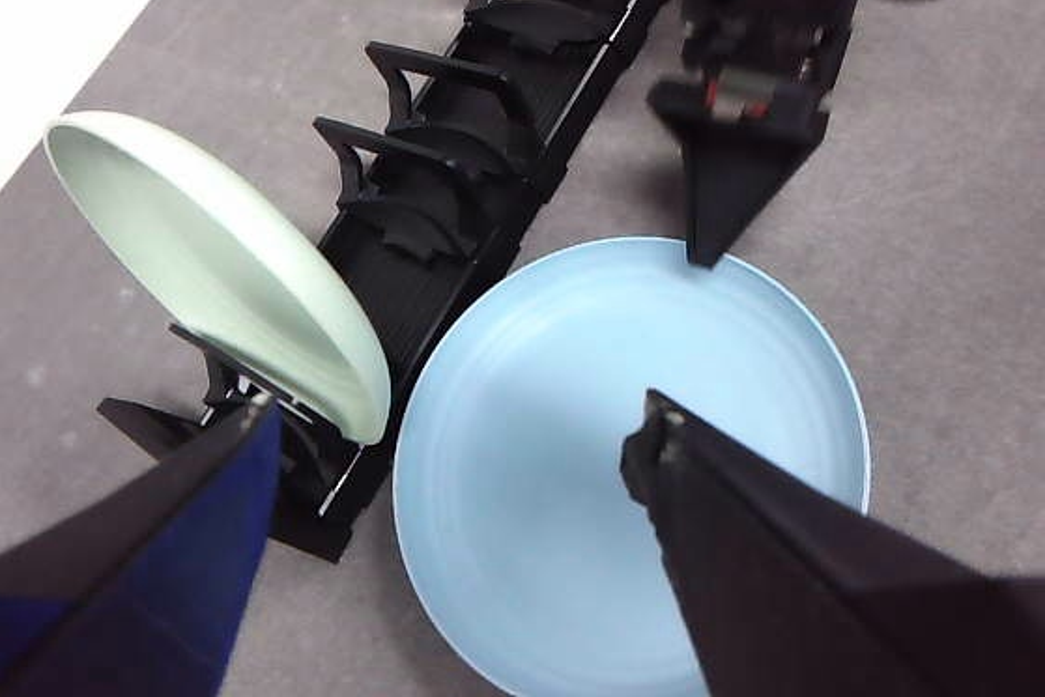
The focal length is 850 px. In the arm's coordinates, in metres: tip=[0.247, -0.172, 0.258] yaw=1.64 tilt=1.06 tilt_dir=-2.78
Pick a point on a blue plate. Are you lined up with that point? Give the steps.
Blue plate: at (528, 546)
Going straight down, the gripper lands at: (775, 678)
Error right in the picture ≈ -0.093 m
Error up in the picture ≈ 0.060 m
Picture right, in the arm's axes = (cos(yaw), sin(yaw)) = (cos(1.64), sin(1.64)) = (-0.069, 0.998)
Picture up, in the arm's axes = (-sin(yaw), cos(yaw)) = (-0.998, -0.069)
Move = error right * picture right + error up * picture up = -0.093 * (-0.069, 0.998) + 0.060 * (-0.998, -0.069) = (-0.053, -0.097) m
New position = tip + move = (0.247, -0.172) + (-0.053, -0.097) = (0.194, -0.269) m
Length of the move = sqrt((-0.053)^2 + (-0.097)^2) = 0.111 m
Lined up (within 0.02 m)? 0.111 >= 0.02, so no
